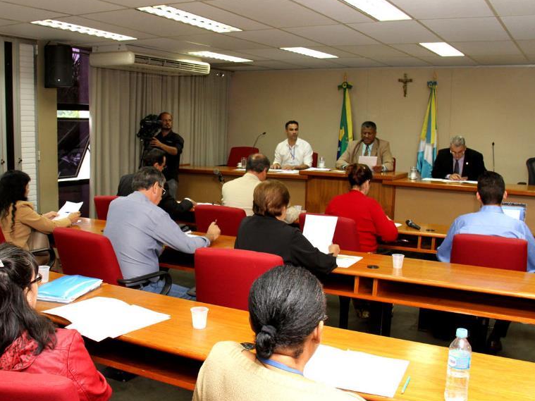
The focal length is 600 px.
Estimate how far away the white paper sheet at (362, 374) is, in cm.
198.4
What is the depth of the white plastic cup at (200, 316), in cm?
240.4
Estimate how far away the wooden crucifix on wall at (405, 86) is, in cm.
965.6
